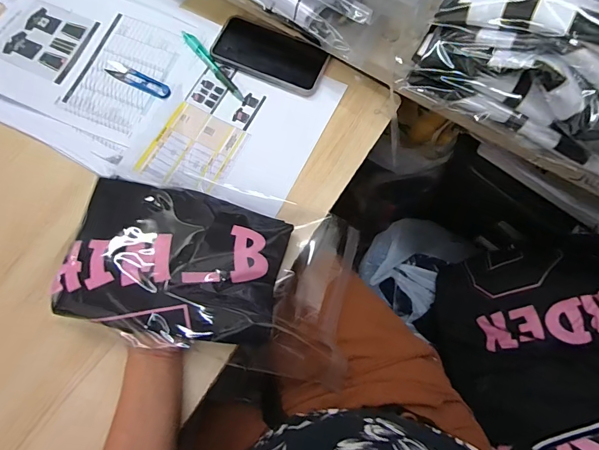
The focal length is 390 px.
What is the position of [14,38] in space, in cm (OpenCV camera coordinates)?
(-41.3, -27.0, 55.3)

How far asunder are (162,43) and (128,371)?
0.457 metres

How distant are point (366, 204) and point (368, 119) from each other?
0.530m

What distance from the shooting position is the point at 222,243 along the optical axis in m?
0.460

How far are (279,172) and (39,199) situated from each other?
32.5 cm

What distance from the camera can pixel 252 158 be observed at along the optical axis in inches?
21.01

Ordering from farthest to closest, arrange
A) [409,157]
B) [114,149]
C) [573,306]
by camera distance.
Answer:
[409,157] → [573,306] → [114,149]

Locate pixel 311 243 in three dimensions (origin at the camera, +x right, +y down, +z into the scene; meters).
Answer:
(0.016, 0.024, 0.506)

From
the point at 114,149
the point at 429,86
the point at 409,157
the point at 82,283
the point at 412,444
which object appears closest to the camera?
the point at 412,444

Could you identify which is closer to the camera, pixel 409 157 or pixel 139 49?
pixel 139 49

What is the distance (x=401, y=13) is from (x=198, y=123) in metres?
0.316

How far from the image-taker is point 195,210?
473 millimetres

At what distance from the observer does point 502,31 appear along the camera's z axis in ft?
1.329

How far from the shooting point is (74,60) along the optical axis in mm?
560

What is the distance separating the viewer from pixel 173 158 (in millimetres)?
526

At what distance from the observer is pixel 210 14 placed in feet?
1.966

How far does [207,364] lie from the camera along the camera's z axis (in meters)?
0.459

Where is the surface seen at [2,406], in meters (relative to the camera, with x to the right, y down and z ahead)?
(-0.342, 0.209, 0.441)

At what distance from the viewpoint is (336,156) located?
21.30 inches

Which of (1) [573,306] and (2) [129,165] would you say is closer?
(2) [129,165]

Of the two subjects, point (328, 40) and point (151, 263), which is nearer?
point (151, 263)

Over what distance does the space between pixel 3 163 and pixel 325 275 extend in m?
0.464

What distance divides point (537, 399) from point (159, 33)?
852mm
